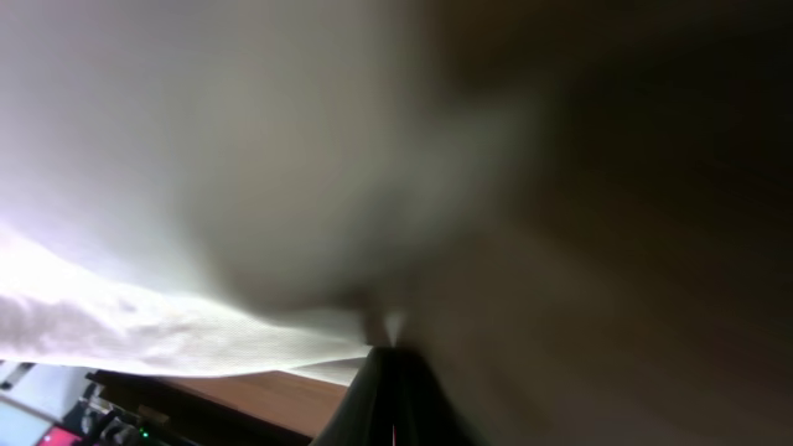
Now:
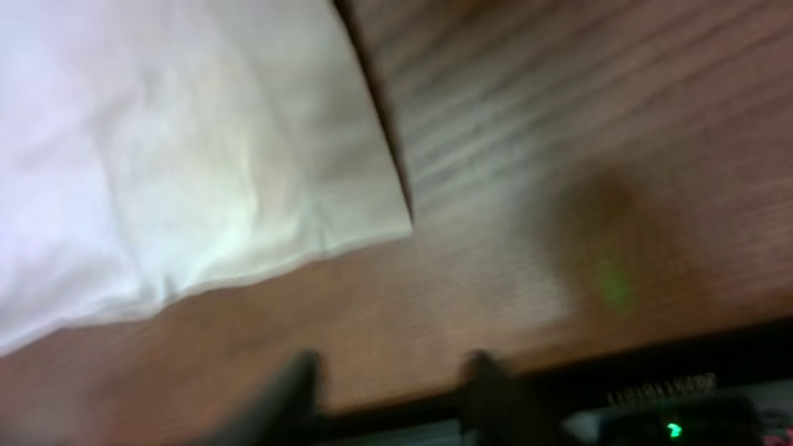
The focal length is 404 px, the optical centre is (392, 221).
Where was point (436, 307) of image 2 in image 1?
out of view
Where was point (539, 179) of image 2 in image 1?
out of view
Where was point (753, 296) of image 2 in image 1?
out of view
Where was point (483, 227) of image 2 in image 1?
out of view
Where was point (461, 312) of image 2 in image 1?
out of view
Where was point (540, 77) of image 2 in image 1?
out of view
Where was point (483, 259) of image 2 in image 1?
out of view
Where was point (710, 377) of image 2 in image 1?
moved
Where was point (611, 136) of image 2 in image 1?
out of view
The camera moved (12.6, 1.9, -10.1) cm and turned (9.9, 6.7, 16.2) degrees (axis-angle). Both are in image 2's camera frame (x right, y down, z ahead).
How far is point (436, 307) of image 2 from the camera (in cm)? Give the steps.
Same point in image 1: out of view, so can't triangulate
Depth by eye ~ 18.9 cm
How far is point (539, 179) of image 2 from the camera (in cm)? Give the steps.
Same point in image 1: out of view, so can't triangulate
Depth by eye ~ 13.9 cm
